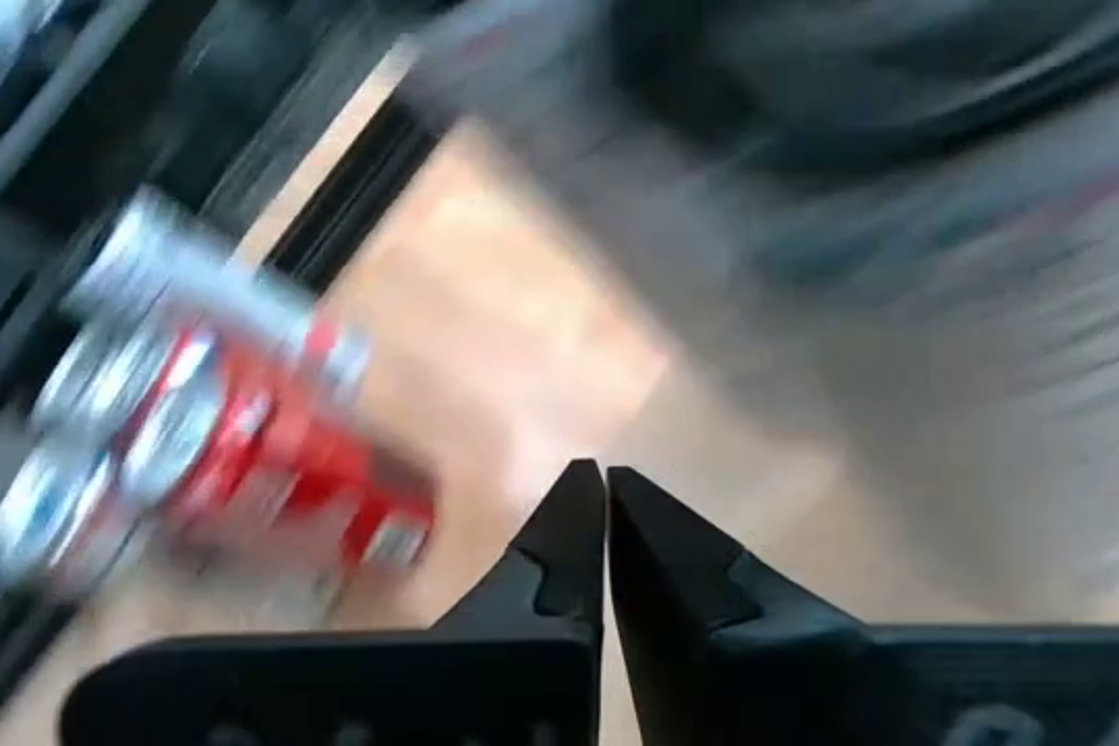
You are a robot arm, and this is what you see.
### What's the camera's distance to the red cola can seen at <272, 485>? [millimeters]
254 mm

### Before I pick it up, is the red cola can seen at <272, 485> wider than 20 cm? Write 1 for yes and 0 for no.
0

